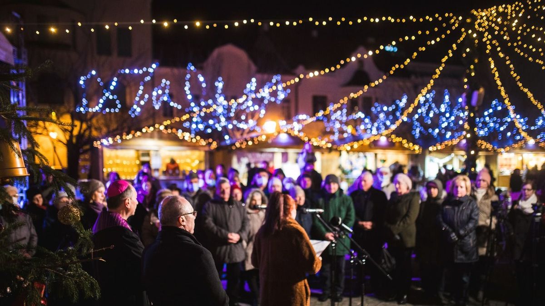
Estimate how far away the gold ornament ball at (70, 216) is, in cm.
279.2
